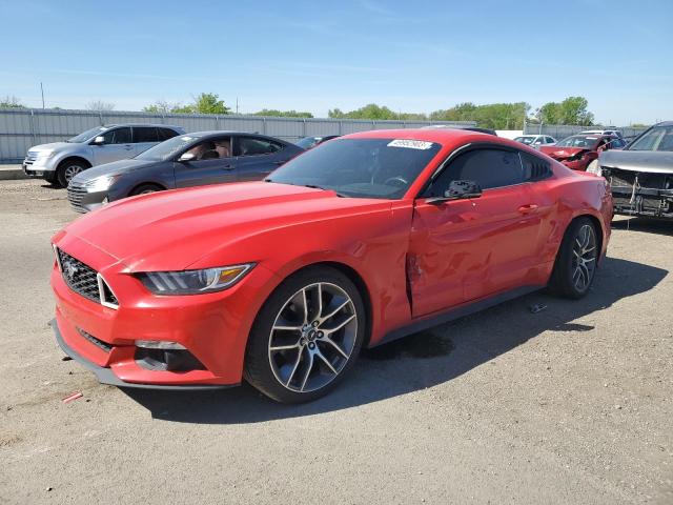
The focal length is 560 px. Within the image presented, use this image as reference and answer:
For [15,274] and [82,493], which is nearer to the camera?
[82,493]

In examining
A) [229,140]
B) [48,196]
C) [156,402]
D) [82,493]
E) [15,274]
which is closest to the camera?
[82,493]

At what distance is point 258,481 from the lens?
2.50 meters

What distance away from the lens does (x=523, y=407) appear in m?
3.22

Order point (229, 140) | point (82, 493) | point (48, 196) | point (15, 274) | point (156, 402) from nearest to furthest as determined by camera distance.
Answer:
point (82, 493), point (156, 402), point (15, 274), point (229, 140), point (48, 196)

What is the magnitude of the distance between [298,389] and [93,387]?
49.7 inches

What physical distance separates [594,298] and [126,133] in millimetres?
13074

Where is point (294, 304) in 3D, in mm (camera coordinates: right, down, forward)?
(-232, 290, 3100)

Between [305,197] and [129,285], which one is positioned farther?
[305,197]

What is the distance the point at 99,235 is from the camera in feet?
10.5

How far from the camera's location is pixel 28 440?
2785mm

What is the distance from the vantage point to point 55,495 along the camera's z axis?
2381 mm

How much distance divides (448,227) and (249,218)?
1.39 m

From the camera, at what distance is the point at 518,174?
464cm

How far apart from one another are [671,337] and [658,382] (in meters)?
0.94

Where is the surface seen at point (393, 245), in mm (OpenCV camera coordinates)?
(356, -42, 3457)

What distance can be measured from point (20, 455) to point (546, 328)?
3710 mm

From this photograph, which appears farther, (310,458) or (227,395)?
(227,395)

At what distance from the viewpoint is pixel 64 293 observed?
3191 millimetres

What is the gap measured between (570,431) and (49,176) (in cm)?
1444

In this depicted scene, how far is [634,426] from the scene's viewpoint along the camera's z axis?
3.05 meters

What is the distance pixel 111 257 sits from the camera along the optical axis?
2.89 metres

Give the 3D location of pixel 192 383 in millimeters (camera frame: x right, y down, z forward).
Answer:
(-720, 657, 2789)
